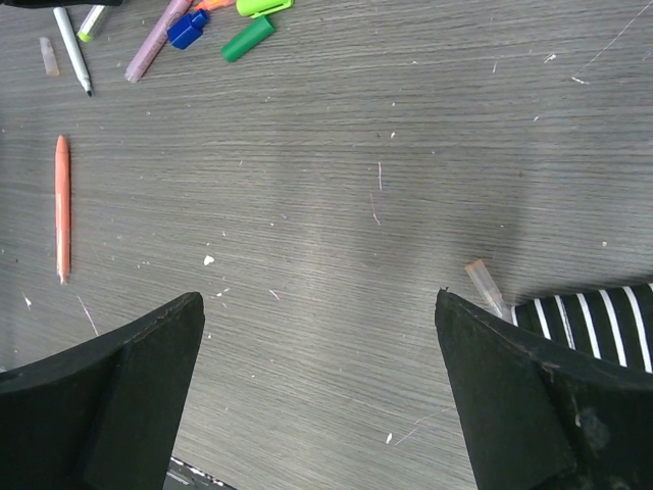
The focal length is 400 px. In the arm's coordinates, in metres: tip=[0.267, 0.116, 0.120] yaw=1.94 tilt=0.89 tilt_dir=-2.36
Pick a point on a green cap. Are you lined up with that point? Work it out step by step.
Green cap: at (261, 28)
Going straight down, the gripper lands at: (397, 266)
Error right in the image: about -0.085 m
Error up in the image: about 0.153 m
Image right, in the arm's axes = (cos(yaw), sin(yaw)) = (cos(1.94), sin(1.94)) = (-0.361, 0.933)
Image up, in the arm's axes = (-sin(yaw), cos(yaw)) = (-0.933, -0.361)
Move = error right * image right + error up * image up = -0.085 * (-0.361, 0.933) + 0.153 * (-0.933, -0.361) = (-0.112, -0.135) m
Goal = tip + move = (0.267, 0.116) + (-0.112, -0.135) = (0.155, -0.019) m
Length of the move = sqrt((-0.112)^2 + (-0.135)^2) = 0.175 m
Lined up (within 0.02 m)? 0.175 >= 0.02, so no
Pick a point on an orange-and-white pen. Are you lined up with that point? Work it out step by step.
Orange-and-white pen: at (62, 155)
Going straight down, the gripper lands at: (397, 266)
Error right in the image: about -0.318 m
Error up in the image: about 0.090 m
Image right, in the arm's axes = (cos(yaw), sin(yaw)) = (cos(1.94), sin(1.94)) = (-0.361, 0.933)
Image up, in the arm's axes = (-sin(yaw), cos(yaw)) = (-0.933, -0.361)
Move = error right * image right + error up * image up = -0.318 * (-0.361, 0.933) + 0.090 * (-0.933, -0.361) = (0.031, -0.329) m
Goal = tip + move = (0.267, 0.116) + (0.031, -0.329) = (0.298, -0.213) m
Length of the move = sqrt(0.031^2 + (-0.329)^2) = 0.330 m
Lined up (within 0.02 m)? 0.330 >= 0.02, so no
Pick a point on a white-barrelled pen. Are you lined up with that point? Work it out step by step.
White-barrelled pen: at (68, 28)
Going straight down, the gripper lands at: (397, 266)
Error right in the image: about -0.293 m
Error up in the image: about 0.198 m
Image right, in the arm's axes = (cos(yaw), sin(yaw)) = (cos(1.94), sin(1.94)) = (-0.361, 0.933)
Image up, in the arm's axes = (-sin(yaw), cos(yaw)) = (-0.933, -0.361)
Move = error right * image right + error up * image up = -0.293 * (-0.361, 0.933) + 0.198 * (-0.933, -0.361) = (-0.079, -0.345) m
Goal = tip + move = (0.267, 0.116) + (-0.079, -0.345) = (0.188, -0.229) m
Length of the move = sqrt((-0.079)^2 + (-0.345)^2) = 0.354 m
Lined up (within 0.02 m)? 0.354 >= 0.02, so no
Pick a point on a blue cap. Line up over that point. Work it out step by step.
Blue cap: at (182, 35)
Going straight down, the gripper lands at: (397, 266)
Error right in the image: about -0.154 m
Error up in the image: about 0.162 m
Image right, in the arm's axes = (cos(yaw), sin(yaw)) = (cos(1.94), sin(1.94)) = (-0.361, 0.933)
Image up, in the arm's axes = (-sin(yaw), cos(yaw)) = (-0.933, -0.361)
Move = error right * image right + error up * image up = -0.154 * (-0.361, 0.933) + 0.162 * (-0.933, -0.361) = (-0.096, -0.202) m
Goal = tip + move = (0.267, 0.116) + (-0.096, -0.202) = (0.171, -0.086) m
Length of the move = sqrt((-0.096)^2 + (-0.202)^2) = 0.224 m
Lined up to begin with (within 0.02 m)? 0.224 >= 0.02, so no
